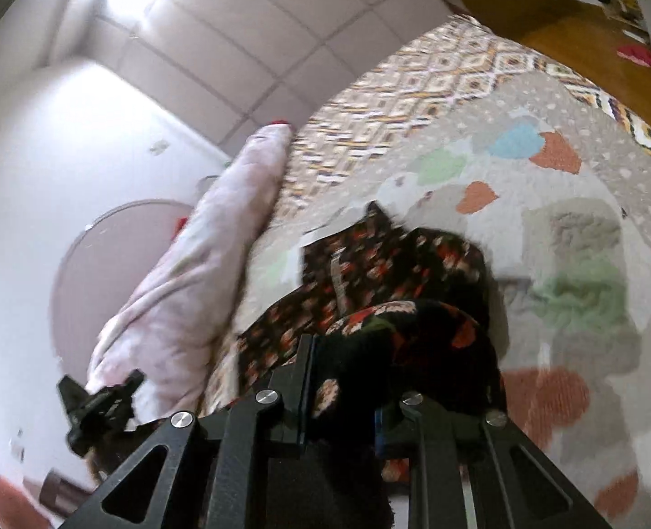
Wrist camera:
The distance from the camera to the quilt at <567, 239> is 203 mm.
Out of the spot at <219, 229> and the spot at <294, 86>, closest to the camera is the spot at <219, 229>.
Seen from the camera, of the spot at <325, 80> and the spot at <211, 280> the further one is the spot at <325, 80>.
